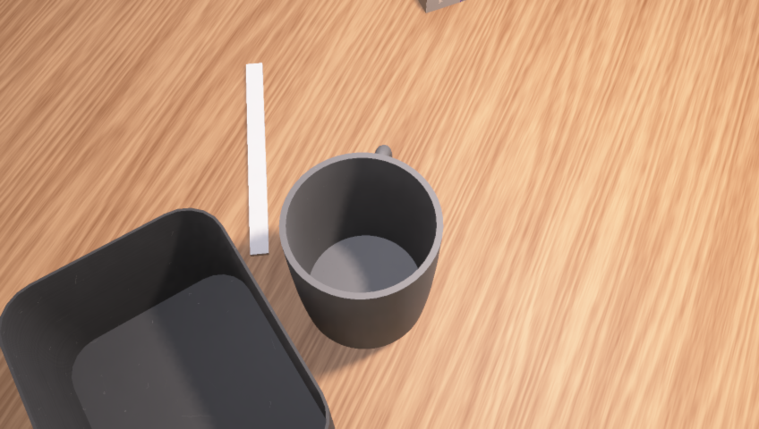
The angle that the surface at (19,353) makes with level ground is 90 degrees.
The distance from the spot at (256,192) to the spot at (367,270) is 10.9 centimetres.
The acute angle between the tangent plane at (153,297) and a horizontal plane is 90 degrees.
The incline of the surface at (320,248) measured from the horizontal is 85 degrees.
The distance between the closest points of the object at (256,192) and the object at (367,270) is 3.2 centimetres.
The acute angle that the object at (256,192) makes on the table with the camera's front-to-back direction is 6 degrees.
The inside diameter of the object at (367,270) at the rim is 8.9 centimetres.
